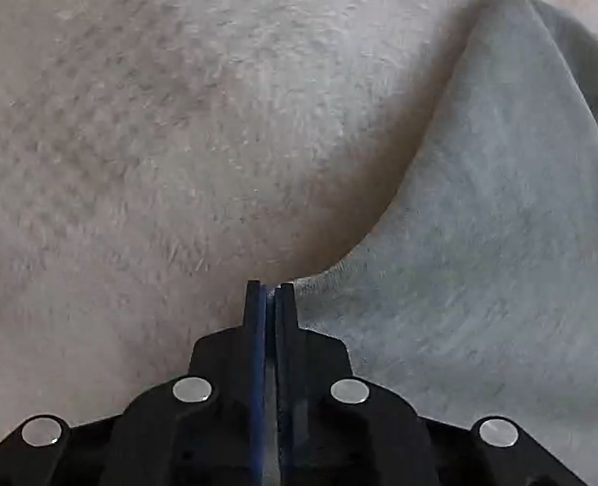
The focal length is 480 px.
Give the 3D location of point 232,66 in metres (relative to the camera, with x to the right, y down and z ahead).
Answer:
(-0.020, -0.054, 0.141)

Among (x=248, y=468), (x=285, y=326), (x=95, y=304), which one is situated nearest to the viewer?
(x=248, y=468)

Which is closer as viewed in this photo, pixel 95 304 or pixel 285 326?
pixel 285 326

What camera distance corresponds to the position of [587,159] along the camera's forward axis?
16.0 cm

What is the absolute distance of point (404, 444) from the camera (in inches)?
2.76

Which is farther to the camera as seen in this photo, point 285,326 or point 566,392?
point 566,392

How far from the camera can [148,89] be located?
136mm

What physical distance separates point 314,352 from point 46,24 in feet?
0.42

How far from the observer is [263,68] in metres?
0.14

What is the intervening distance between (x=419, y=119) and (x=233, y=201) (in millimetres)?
66

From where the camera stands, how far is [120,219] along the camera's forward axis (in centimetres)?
13.8

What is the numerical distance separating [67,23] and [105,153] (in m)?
0.05

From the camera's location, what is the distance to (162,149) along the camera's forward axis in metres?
0.14

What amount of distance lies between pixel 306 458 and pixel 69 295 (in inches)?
3.84

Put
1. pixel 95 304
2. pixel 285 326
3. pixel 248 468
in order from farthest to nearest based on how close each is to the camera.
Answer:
1. pixel 95 304
2. pixel 285 326
3. pixel 248 468

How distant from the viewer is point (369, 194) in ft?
0.49

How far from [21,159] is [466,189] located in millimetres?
140

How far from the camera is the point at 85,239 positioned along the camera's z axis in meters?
0.14

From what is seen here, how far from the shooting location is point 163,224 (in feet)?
0.46

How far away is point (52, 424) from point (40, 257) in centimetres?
7.9

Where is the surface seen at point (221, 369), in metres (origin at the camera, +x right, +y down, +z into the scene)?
(-0.015, 0.025, 0.093)

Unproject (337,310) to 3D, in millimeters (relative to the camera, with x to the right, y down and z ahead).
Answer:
(11, 20, 142)
